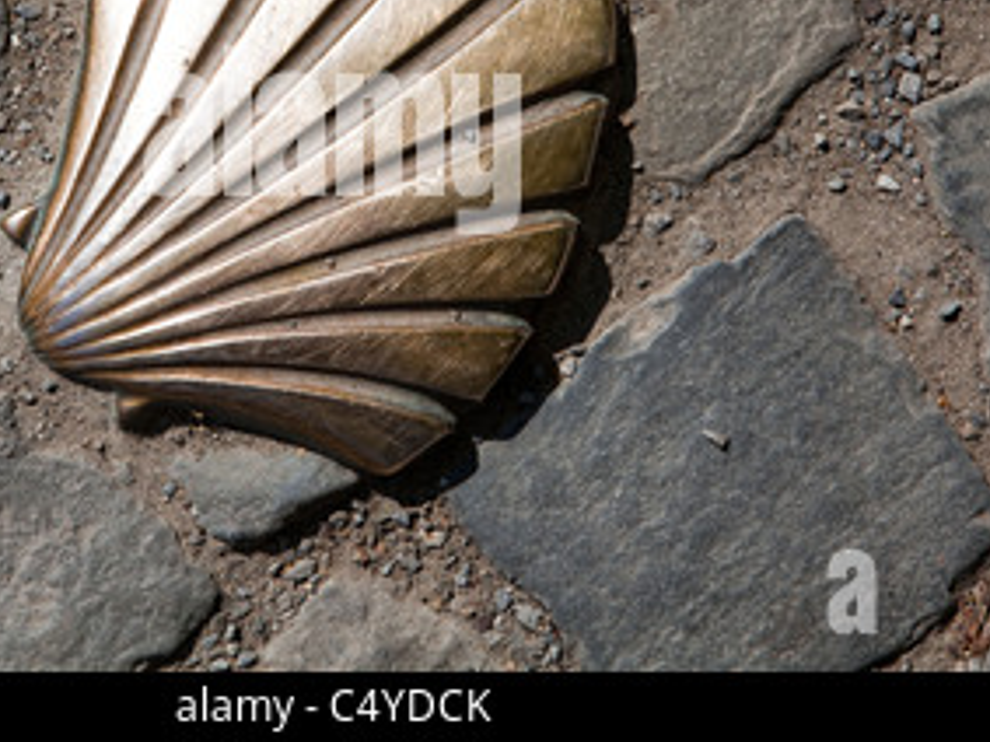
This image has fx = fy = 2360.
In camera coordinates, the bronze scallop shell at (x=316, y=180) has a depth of 41 centimeters.
